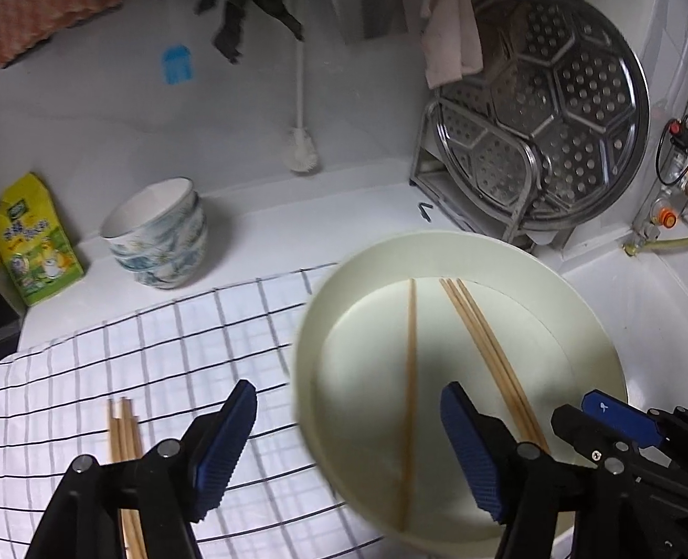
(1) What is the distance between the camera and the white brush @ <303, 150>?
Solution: 40.5 cm
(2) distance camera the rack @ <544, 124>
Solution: 27.3 cm
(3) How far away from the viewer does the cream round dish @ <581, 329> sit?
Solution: 25.5 cm
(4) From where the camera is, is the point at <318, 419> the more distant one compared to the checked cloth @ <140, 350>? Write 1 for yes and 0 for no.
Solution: 0
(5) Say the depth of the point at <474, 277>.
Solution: 32.9 cm
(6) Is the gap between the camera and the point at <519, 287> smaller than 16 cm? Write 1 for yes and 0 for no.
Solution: 0
